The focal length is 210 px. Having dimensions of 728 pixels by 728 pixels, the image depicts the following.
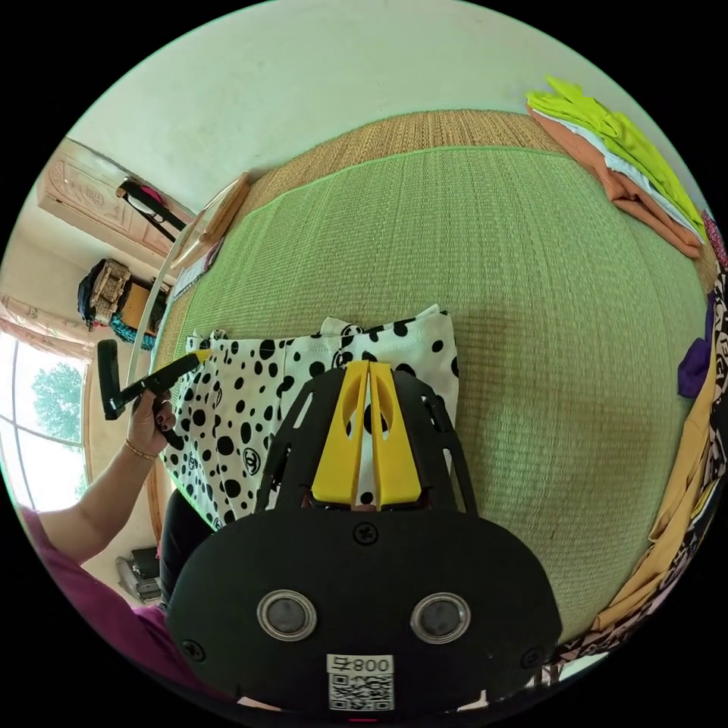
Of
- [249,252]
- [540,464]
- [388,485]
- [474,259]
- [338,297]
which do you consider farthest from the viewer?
[249,252]

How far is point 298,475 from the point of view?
0.06 meters

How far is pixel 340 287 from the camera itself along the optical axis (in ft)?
0.84

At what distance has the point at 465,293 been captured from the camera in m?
0.19

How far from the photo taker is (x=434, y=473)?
0.06 metres

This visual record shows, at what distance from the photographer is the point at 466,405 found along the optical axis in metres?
0.17

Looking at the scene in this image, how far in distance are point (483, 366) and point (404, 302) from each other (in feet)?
0.34

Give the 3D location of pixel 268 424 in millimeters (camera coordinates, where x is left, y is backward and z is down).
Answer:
(119, -248, 68)

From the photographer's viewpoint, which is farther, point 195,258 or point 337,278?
point 195,258

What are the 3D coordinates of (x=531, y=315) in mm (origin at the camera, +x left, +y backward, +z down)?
(-160, -159, -52)

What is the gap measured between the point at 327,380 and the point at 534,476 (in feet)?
0.61

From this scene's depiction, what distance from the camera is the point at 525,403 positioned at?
14.9 cm

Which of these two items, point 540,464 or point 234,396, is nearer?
point 540,464

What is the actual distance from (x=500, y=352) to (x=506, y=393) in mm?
37

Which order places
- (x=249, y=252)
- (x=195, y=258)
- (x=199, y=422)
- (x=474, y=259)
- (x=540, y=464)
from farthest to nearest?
(x=195, y=258) > (x=249, y=252) > (x=199, y=422) > (x=474, y=259) > (x=540, y=464)

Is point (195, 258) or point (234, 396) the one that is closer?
point (234, 396)

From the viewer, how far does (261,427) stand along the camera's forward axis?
251mm

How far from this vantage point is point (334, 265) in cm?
27.1

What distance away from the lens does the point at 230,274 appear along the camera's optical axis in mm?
417

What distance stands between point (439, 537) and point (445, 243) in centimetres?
26.5

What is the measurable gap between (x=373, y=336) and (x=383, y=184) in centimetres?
29.1

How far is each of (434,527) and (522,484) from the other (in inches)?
6.20

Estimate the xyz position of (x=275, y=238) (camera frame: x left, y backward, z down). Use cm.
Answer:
(17.5, -35.9, -26.6)
